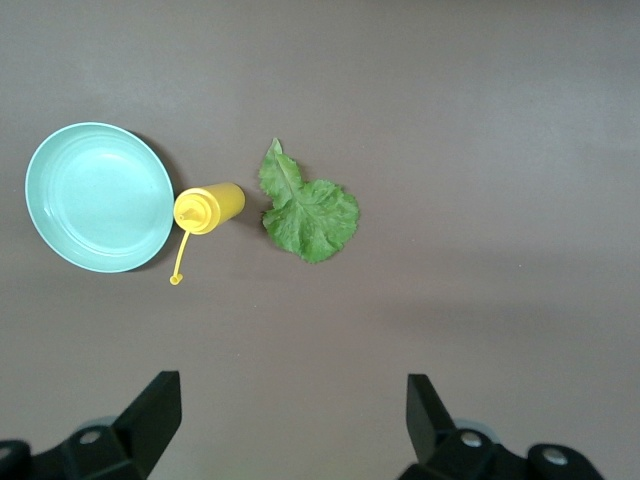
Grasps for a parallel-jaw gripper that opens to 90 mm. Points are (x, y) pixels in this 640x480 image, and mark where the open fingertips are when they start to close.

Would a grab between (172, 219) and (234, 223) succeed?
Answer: Yes

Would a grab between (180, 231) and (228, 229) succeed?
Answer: Yes

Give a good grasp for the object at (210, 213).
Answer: [[169, 207], [232, 226]]

